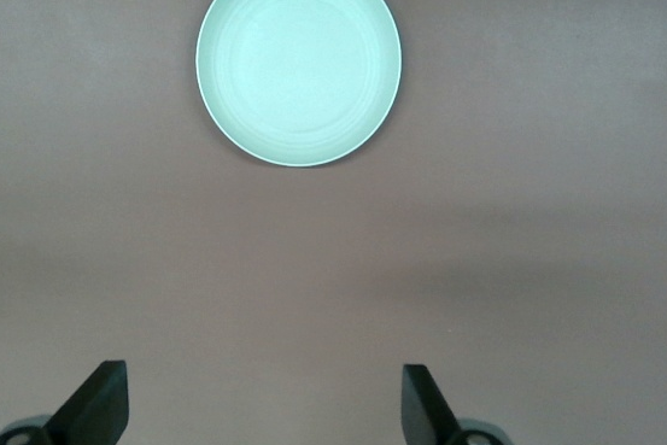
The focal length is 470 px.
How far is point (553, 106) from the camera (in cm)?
54.1
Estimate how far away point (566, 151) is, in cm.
55.1
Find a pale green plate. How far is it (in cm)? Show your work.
Position in the image: (298, 58)
Edges: (195, 60), (401, 60)
Apparent size = 401 - 195 = 206 px
Physical size ~ 22.8 cm
Distance = focal length * physical size / apparent size = 470 * 22.8 / 206 = 52.0 cm
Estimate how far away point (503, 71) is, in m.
0.53
